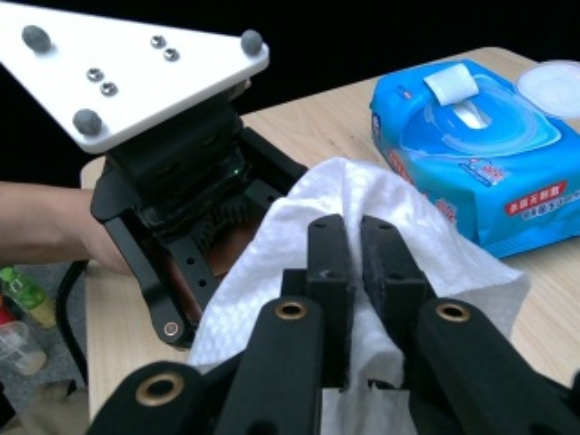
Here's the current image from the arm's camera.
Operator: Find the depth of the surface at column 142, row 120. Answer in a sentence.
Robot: It's roughly 0.109 m from the lens.
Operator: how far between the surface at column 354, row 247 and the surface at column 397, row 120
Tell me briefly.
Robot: About 0.284 m.
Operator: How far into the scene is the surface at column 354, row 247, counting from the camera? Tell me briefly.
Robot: 0.097 m or so.
